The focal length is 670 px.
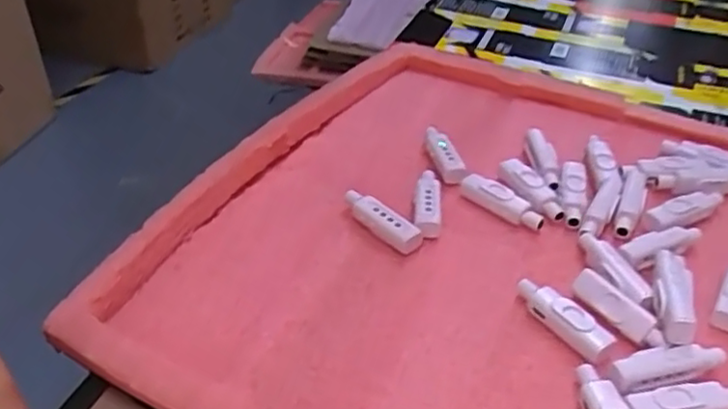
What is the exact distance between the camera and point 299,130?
461 millimetres

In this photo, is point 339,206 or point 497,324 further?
point 339,206

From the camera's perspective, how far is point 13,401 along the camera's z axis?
26.9cm

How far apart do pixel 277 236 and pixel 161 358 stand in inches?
4.42

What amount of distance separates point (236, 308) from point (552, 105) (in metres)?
0.31

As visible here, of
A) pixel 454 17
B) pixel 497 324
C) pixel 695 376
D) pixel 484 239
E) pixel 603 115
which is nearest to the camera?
pixel 695 376

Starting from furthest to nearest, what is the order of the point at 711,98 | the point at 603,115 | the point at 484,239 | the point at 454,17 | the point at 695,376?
the point at 454,17 → the point at 711,98 → the point at 603,115 → the point at 484,239 → the point at 695,376

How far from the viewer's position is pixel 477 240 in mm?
394

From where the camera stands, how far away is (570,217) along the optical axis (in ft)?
1.32

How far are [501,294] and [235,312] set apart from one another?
0.14 m

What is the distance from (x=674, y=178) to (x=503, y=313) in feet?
0.55

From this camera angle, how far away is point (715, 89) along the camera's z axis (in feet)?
1.99

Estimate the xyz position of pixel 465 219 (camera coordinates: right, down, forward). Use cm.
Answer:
(6.2, 0.9, 41.3)

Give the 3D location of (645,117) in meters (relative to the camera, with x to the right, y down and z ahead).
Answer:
(0.214, -0.067, 0.513)

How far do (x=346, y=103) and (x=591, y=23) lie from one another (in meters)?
0.33

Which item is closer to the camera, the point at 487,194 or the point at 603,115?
the point at 487,194

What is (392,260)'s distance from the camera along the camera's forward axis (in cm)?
38.0

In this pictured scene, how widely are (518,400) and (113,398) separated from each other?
0.617 ft

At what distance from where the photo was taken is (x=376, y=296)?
360 mm

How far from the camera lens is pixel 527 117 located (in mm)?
547

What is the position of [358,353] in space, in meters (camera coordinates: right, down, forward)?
(-0.003, 0.071, 0.323)

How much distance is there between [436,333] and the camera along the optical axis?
33.3 centimetres
